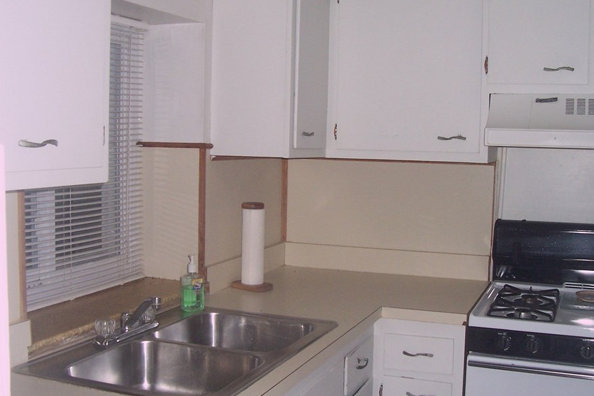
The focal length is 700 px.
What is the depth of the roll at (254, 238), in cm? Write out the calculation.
Opposite edges: (253, 201), (252, 286)
True span ≈ 31.8 cm
Apparent span = √((253 − 252)² + (286 − 201)²) = 85 px
Distance = focal length × true span / apparent span = 700 × 31.8 / 85 = 261.9 cm
